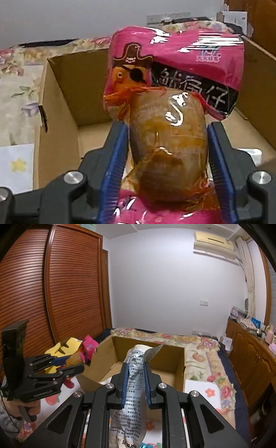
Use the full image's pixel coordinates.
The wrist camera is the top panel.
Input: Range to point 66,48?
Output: 4.0 feet
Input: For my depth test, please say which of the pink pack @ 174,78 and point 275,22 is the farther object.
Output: Point 275,22
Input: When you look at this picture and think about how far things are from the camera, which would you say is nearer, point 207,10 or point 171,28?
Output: Point 171,28
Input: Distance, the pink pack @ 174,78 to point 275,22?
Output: 6.0 feet
